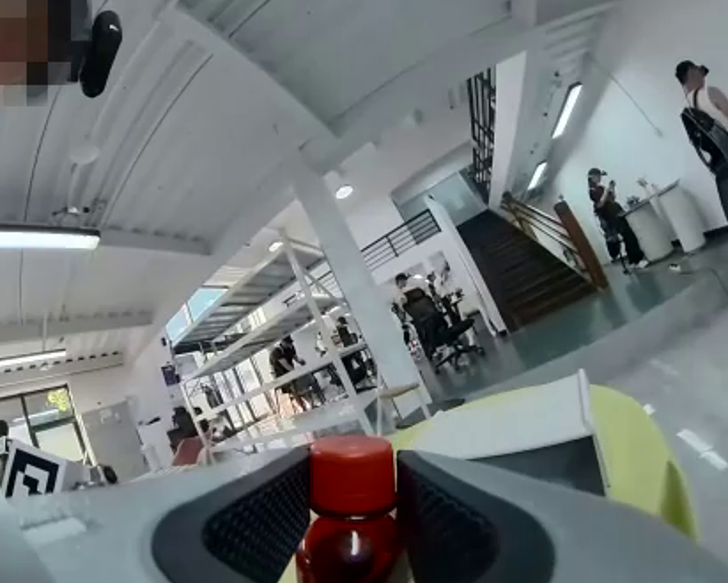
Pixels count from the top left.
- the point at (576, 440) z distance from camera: 0.19 metres
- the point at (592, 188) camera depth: 2.93 metres
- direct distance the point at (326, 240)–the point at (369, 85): 1.37 metres
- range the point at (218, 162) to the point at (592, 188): 4.41 metres
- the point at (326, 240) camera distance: 2.25 metres
